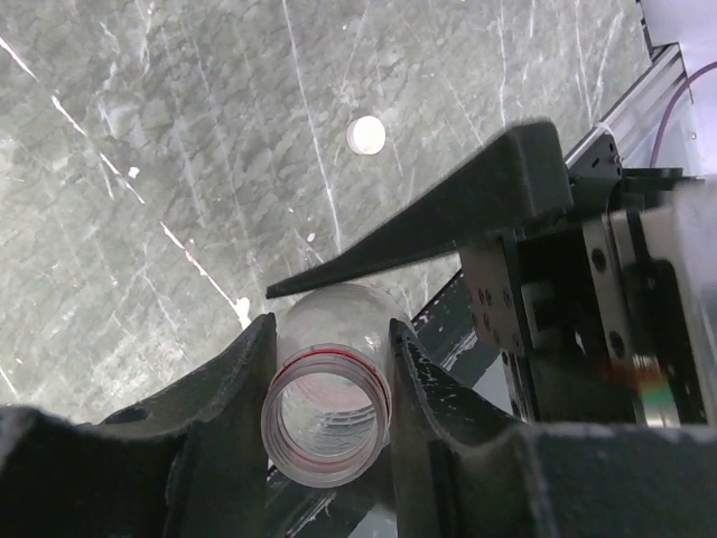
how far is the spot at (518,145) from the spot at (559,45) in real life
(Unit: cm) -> 50.9
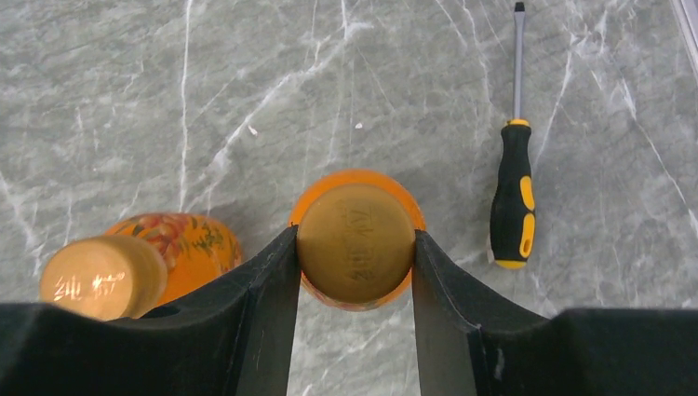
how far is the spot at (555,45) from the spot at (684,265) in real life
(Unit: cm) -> 19.0
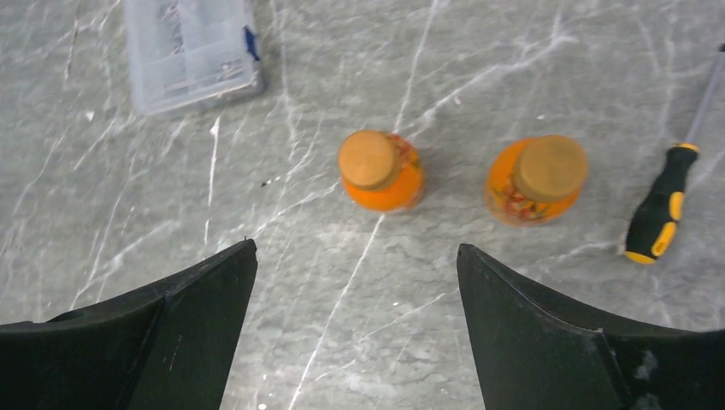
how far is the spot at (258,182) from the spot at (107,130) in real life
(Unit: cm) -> 21.6
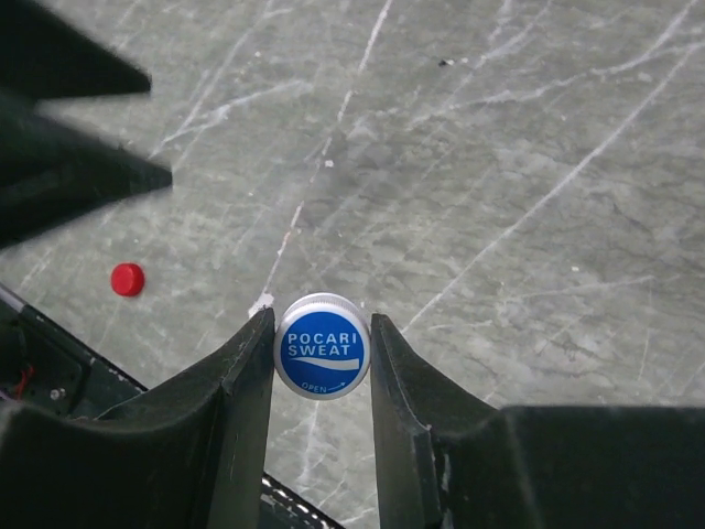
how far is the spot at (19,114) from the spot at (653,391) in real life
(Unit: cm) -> 36.9
